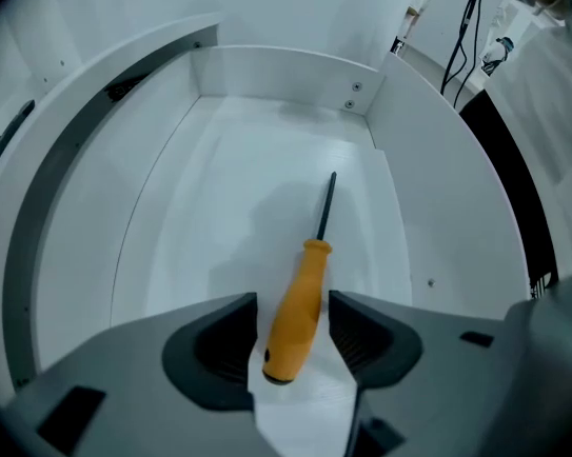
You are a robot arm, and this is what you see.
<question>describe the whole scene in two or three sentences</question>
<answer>a wide-angle view looks down into a white, open drawer or box with a screwdriver in it, its orange handle between two grey gripper fingers with black tips. the screwdriver's dark shaft points away from the gripper. some black cables are visible in the top right.</answer>
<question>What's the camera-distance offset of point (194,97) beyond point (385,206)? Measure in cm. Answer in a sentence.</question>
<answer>The distance from the camera to point (194,97) exceeds that to point (385,206) by 4.2 cm.</answer>
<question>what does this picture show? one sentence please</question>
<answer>a gripper's two dark-tipped fingers are on either side of the orange handle of a screwdriver, above a white drawer or box.</answer>
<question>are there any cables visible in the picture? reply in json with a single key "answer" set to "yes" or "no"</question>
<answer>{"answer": "yes"}</answer>
